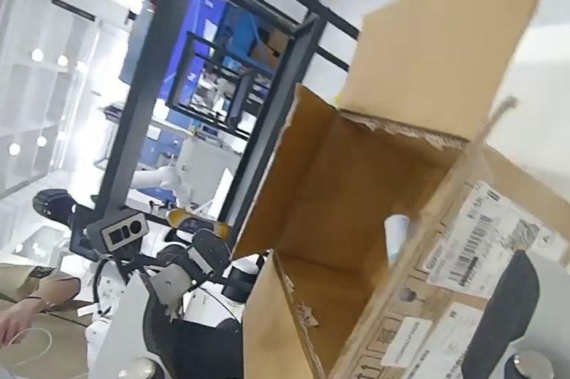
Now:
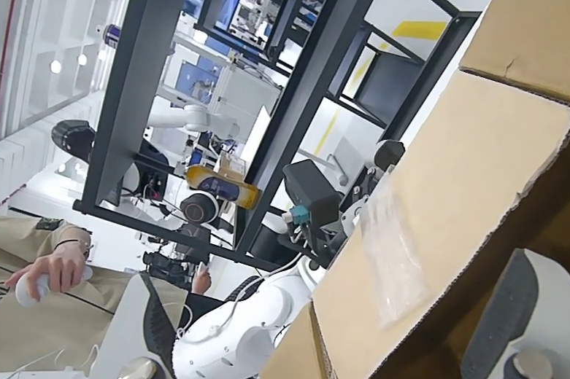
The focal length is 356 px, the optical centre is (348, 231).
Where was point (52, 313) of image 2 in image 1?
[56, 339]
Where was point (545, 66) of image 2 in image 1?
[362, 107]
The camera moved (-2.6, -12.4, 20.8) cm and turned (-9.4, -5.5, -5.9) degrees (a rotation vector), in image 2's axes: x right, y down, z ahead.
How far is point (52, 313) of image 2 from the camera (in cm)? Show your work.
Same point in image 1: (56, 339)
Lens distortion: too large to triangulate
Depth by eye ≈ 71.0 cm
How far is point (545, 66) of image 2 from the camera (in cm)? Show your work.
Same point in image 1: (362, 107)
Lens distortion: too large to triangulate
Depth by eye ≈ 17.5 cm
